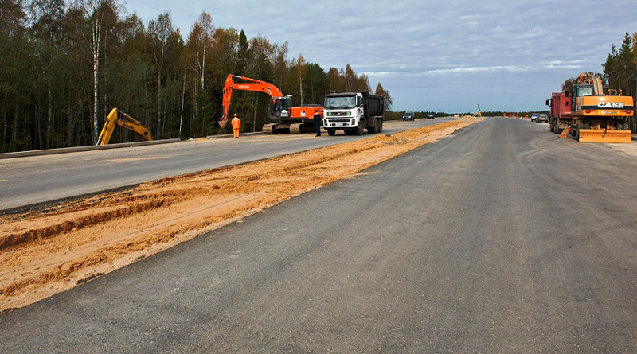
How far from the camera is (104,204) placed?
7211 millimetres

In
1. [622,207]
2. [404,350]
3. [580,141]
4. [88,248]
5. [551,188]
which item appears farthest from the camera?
[580,141]

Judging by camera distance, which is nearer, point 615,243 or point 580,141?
point 615,243

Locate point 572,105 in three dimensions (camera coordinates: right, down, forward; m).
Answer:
(14.12, -3.99, 25.11)

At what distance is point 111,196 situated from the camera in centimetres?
797

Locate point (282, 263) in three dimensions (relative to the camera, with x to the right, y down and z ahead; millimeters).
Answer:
(-354, 849, 4414)

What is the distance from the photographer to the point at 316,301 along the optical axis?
3541 millimetres

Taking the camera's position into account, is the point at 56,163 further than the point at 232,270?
Yes

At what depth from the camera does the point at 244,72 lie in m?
58.8

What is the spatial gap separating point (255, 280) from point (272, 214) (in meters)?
2.64

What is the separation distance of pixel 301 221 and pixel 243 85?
26.7 meters

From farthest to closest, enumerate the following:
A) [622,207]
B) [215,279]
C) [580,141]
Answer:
[580,141] → [622,207] → [215,279]

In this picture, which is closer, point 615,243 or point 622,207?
point 615,243

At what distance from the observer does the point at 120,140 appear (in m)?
43.7

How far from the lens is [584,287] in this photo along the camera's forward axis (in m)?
3.84

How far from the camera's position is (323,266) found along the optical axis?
4.32 meters

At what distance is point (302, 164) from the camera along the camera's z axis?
1319cm

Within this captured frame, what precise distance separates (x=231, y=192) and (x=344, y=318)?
5557mm

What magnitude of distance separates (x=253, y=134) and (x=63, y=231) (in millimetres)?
28857

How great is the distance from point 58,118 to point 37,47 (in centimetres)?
765

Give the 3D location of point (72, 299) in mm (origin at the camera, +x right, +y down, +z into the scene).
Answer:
(-1954, 972, 3576)

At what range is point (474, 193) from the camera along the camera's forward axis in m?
8.27

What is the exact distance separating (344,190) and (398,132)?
84.2ft
